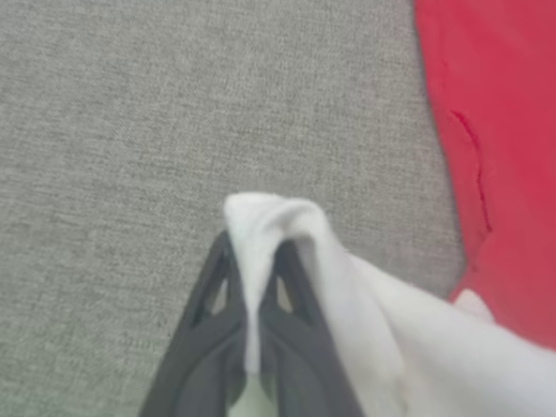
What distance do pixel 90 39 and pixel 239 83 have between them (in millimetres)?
55

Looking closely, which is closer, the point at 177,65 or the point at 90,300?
the point at 90,300

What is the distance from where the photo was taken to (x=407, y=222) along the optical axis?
0.145 metres

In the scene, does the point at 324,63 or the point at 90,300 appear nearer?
the point at 90,300

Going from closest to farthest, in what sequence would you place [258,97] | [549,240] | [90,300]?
[90,300] < [549,240] < [258,97]

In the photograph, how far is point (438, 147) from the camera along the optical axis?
163 mm

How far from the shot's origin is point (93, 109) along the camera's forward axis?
157mm

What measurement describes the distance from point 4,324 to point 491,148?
0.470 ft

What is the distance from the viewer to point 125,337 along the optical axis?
0.392 ft

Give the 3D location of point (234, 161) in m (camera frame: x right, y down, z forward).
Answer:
(-0.013, -0.014, 0.150)

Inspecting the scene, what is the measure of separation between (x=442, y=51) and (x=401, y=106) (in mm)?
36

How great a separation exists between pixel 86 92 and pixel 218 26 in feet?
0.181

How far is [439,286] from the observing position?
0.134 m

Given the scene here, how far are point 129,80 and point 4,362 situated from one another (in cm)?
9.2

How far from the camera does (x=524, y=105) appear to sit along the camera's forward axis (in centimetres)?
17.8

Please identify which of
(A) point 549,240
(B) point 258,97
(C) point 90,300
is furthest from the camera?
(B) point 258,97

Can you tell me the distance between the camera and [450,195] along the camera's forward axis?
15.2cm

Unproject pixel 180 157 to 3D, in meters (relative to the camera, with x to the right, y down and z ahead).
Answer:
(-0.028, -0.015, 0.149)

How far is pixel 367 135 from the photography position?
0.532ft

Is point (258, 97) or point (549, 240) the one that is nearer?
point (549, 240)

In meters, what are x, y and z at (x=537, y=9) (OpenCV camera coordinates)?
(0.109, -0.084, 0.219)

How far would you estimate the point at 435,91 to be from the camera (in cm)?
17.4

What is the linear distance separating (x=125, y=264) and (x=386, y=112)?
3.72 inches
